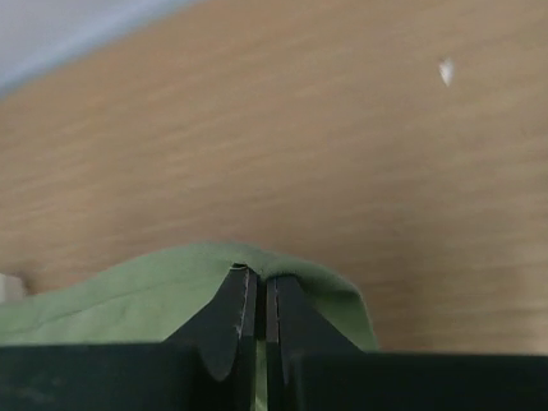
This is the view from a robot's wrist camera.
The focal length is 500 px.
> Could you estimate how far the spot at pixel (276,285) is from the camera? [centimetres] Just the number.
12.0
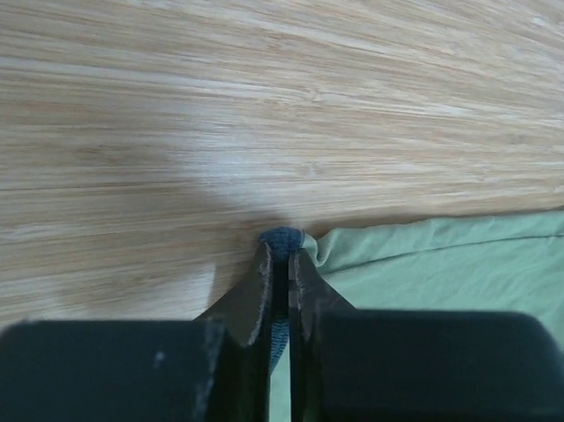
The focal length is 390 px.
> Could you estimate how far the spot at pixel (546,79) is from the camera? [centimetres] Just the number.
22.3
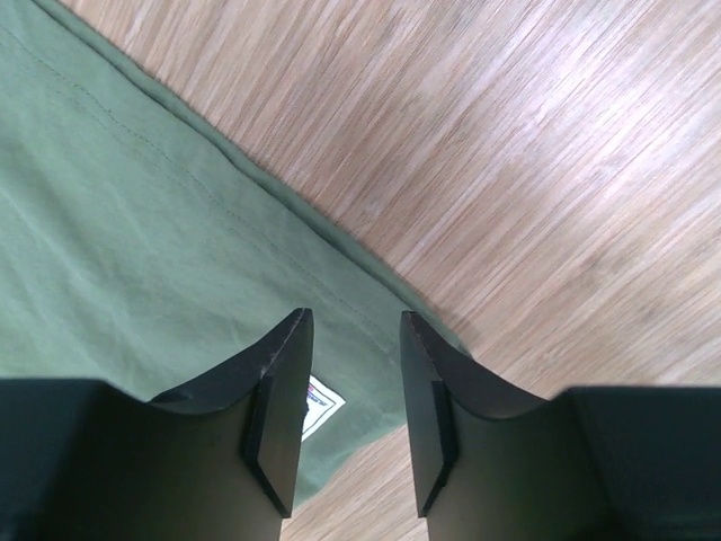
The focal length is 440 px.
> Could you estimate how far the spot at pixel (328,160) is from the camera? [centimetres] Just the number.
16.2
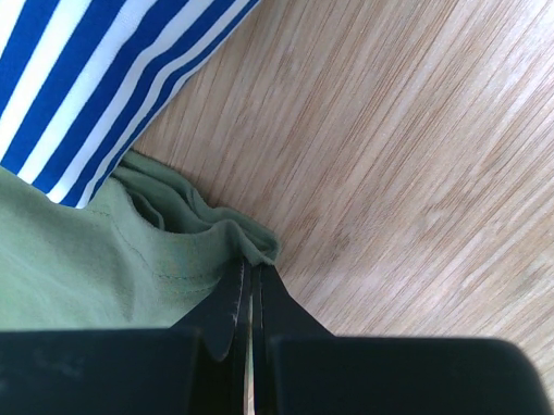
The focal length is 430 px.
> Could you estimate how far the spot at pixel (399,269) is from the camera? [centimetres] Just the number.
13.7
